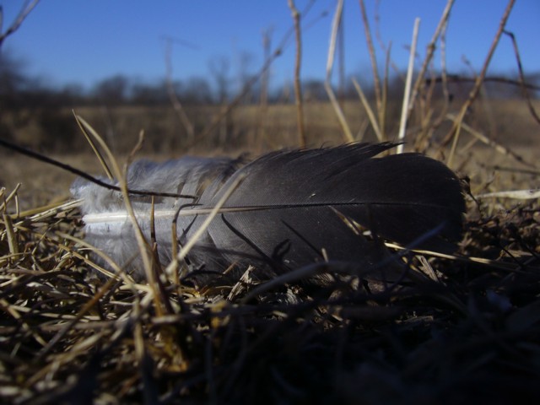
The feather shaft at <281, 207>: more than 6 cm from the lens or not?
yes
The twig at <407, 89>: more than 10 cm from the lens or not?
yes
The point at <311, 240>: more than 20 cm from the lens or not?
no
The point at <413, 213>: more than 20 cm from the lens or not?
no
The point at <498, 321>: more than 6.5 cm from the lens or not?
yes
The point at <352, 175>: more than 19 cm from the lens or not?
no
